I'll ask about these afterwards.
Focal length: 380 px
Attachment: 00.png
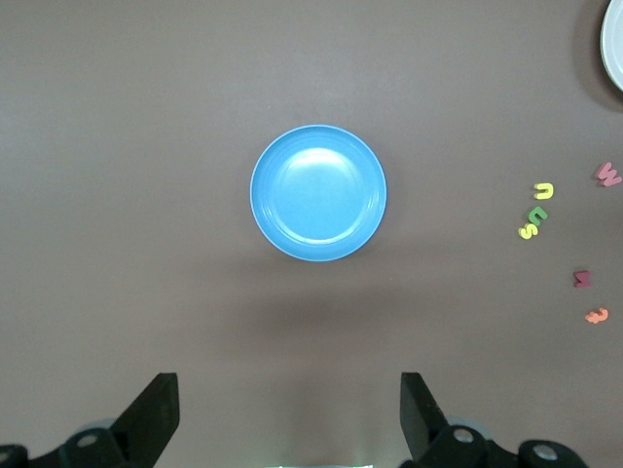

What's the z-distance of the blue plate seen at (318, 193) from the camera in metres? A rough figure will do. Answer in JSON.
{"value_m": 0.56}
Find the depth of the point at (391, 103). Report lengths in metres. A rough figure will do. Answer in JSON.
{"value_m": 0.54}
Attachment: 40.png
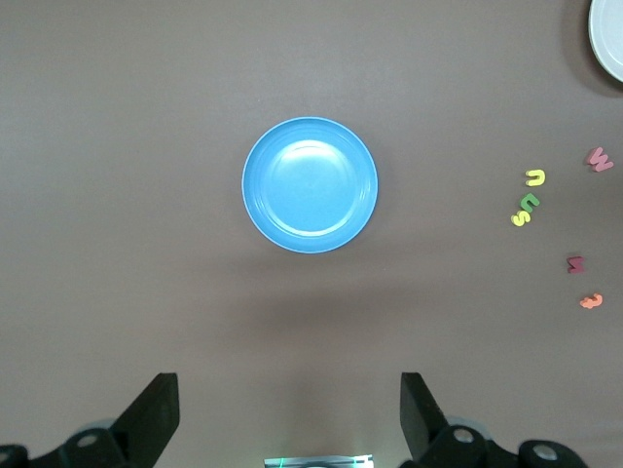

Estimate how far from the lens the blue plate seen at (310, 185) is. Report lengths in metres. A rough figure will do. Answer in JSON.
{"value_m": 0.57}
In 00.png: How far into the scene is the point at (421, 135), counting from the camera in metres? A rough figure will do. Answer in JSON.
{"value_m": 0.55}
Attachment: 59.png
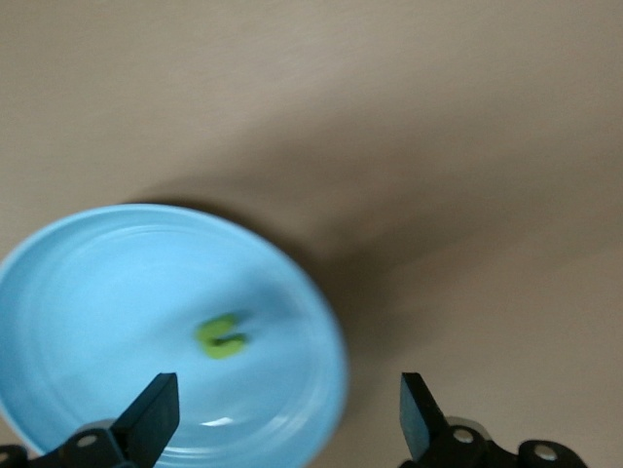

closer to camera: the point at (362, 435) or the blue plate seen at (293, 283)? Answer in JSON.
{"value": "blue plate seen at (293, 283)"}
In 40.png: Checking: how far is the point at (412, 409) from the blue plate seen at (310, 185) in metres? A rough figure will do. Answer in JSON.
{"value_m": 0.46}
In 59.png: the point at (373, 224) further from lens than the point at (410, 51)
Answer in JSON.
{"value": true}
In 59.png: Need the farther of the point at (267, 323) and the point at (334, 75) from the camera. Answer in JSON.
{"value": "point at (267, 323)"}
